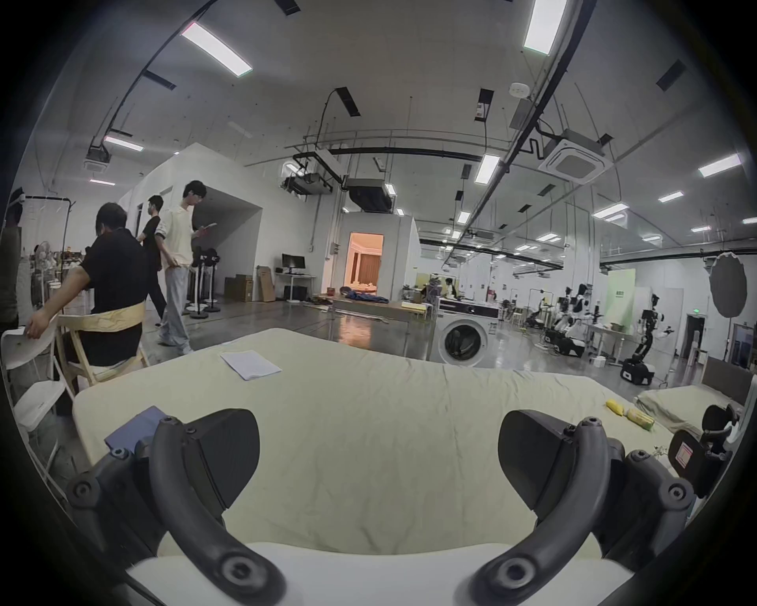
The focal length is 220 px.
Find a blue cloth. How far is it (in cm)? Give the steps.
Position in the image: (351, 295)
Edge pixels: (346, 293), (388, 302)
Apparent span = √((388 − 346)² + (302 − 293)²) = 43 px
True span ≈ 38.7 cm
Distance from the camera = focal length × true span / apparent span = 220 × 38.7 / 43 = 198.0 cm
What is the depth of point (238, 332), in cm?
266.7
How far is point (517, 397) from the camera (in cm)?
72.3
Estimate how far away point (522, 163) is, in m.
5.245
